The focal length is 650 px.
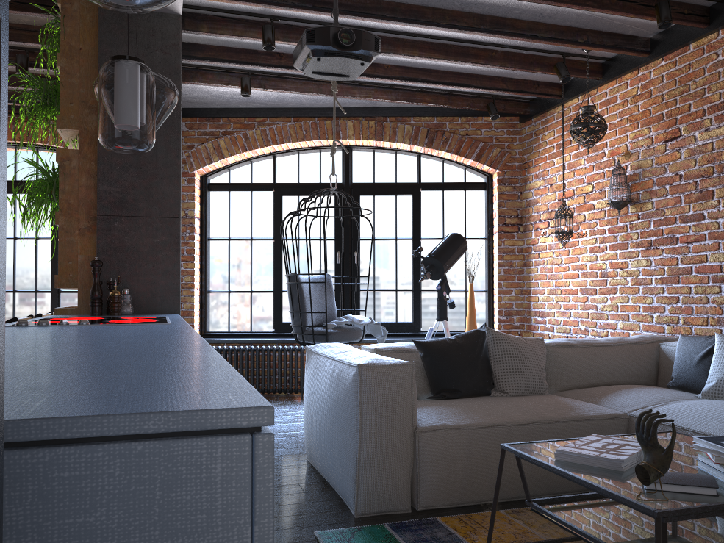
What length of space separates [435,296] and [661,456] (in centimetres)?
4232

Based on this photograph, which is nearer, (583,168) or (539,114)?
(583,168)

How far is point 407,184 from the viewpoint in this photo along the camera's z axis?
6520 millimetres

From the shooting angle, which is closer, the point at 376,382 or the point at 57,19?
the point at 376,382

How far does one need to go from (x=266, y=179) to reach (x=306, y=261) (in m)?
6.10

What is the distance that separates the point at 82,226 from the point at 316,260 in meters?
40.7

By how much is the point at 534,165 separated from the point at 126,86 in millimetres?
4472

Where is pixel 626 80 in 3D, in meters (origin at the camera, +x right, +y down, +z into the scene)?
(1.97, -1.42, 4.86)

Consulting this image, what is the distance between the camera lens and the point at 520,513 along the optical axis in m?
2.75

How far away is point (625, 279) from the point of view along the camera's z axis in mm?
4840

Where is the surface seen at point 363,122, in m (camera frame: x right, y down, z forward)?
(0.01, -1.42, 6.24)

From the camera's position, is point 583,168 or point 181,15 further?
point 583,168

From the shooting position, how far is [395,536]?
250cm

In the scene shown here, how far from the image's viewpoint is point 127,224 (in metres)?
3.33

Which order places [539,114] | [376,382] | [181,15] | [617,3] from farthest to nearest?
[539,114], [617,3], [181,15], [376,382]

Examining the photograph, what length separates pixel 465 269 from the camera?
648cm

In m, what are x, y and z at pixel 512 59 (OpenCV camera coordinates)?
(1.11, -1.56, 4.82)

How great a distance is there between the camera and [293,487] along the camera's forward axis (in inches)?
125

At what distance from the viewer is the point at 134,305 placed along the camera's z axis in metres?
3.32

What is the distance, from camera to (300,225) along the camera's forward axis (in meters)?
44.1

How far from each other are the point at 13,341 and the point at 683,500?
5.43 ft

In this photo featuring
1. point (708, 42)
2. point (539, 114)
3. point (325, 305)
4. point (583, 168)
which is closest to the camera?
point (708, 42)

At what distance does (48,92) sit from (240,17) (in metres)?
1.38
